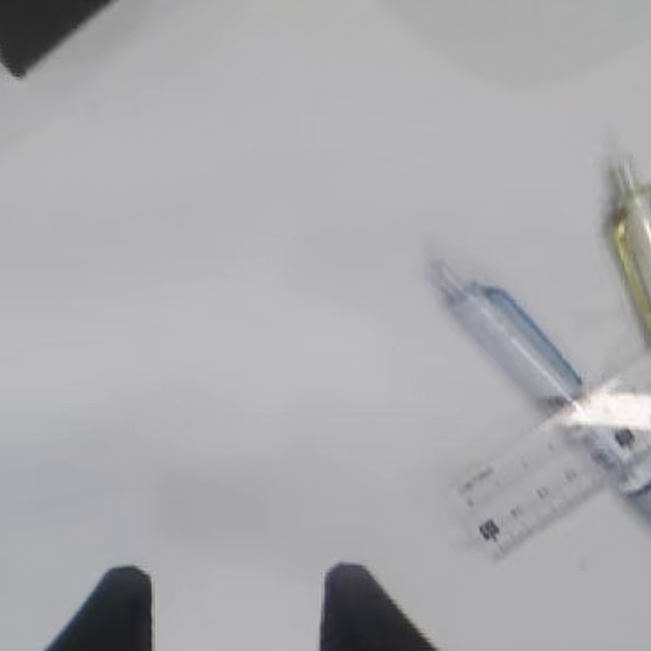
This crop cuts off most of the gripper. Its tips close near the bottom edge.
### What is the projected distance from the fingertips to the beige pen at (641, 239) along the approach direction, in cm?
Approximately 16.9 cm.

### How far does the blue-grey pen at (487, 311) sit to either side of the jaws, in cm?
It comes to 7.8 cm right.

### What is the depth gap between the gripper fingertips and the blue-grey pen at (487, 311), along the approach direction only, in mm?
159 mm more.

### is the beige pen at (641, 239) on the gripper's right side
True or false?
true

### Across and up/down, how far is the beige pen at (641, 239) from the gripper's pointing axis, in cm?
It's 12.5 cm right and 2.1 cm up.

